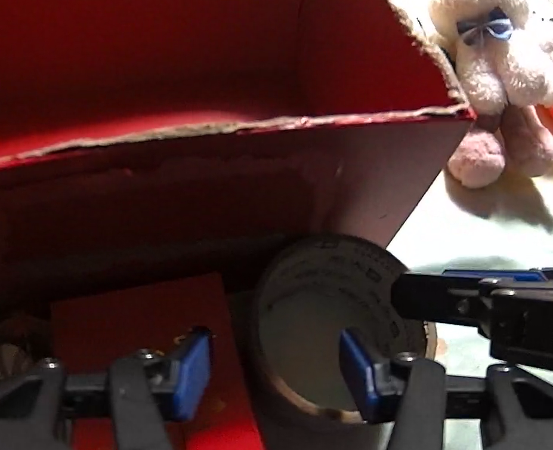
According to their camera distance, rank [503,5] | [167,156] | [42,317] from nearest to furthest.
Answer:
[167,156], [42,317], [503,5]

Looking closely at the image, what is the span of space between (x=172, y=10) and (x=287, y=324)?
219 millimetres

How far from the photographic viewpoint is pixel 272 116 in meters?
0.31

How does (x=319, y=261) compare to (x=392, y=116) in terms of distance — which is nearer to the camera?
(x=392, y=116)

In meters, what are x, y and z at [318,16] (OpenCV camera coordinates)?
(0.027, -0.137, 0.269)

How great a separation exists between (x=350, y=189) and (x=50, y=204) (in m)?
0.11

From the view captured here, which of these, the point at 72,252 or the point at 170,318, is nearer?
the point at 72,252

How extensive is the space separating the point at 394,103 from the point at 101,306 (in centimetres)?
16.3

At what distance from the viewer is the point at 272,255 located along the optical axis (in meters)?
0.20

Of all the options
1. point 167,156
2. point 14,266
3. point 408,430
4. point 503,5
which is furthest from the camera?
point 503,5

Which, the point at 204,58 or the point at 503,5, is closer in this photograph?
the point at 503,5

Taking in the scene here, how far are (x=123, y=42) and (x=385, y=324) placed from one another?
0.25 meters

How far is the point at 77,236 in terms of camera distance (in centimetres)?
15.0

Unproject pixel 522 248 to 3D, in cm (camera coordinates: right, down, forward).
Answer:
(17.5, 1.7, 28.2)

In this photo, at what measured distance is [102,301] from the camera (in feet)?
0.60

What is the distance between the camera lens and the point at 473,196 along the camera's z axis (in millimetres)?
300

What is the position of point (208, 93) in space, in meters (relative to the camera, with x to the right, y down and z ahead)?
(-0.050, -0.095, 0.312)

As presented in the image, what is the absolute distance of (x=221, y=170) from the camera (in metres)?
0.14

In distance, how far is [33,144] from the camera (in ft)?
0.88

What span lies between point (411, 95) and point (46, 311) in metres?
0.19

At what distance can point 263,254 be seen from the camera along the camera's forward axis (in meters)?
0.20

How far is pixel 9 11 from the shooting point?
0.756ft

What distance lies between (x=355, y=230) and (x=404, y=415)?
12.9 cm
